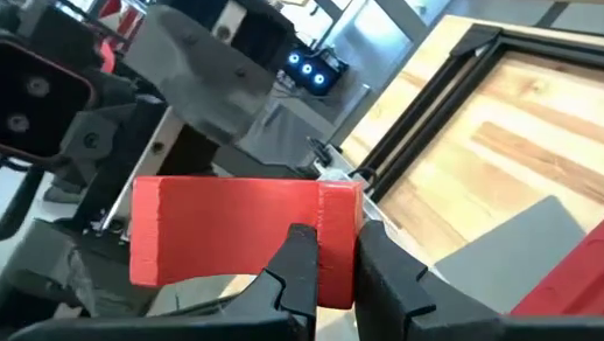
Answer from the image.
Q: How far away does the spot at (494, 178) sit from the point where this was shot (inches)? Return JSON.
A: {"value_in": 18.3}
Q: Taking 33 inches as the threshold, is the spot at (430, 77) beyond it from the camera? Return JSON.
A: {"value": false}
Q: Estimate the camera's range to the spot at (498, 214). I need it in inches. Return JSON.
A: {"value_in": 17.3}
